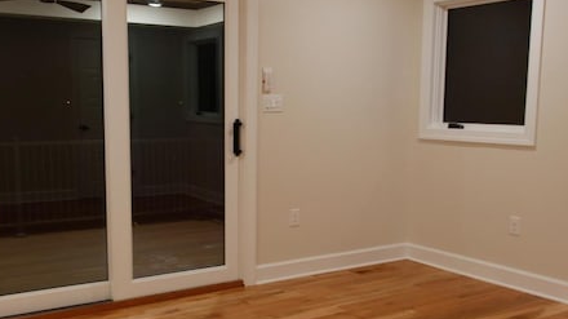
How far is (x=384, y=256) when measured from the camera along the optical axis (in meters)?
5.32

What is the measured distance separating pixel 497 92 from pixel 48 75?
10.6 feet

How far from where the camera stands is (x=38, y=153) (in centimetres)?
384

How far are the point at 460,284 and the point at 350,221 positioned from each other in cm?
98

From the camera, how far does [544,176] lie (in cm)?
439

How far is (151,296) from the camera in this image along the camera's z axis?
419 centimetres

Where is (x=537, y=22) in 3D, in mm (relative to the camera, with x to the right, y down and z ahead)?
(1703, -918, 4357)

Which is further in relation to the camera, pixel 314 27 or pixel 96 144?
pixel 314 27

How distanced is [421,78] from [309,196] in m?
1.39

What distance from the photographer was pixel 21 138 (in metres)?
3.75

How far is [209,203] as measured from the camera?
450 cm

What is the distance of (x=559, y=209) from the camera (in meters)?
4.32

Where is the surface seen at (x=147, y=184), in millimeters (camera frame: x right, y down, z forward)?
(-918, 165, 4213)

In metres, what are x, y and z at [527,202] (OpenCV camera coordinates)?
(1.71, 0.30, 4.51)

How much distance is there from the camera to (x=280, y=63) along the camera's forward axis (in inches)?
182

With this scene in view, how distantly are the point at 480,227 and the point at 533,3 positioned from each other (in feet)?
5.42

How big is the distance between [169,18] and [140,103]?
0.60 m

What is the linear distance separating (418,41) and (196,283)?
267 centimetres

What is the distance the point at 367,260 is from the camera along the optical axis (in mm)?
5222

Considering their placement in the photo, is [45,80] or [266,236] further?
[266,236]
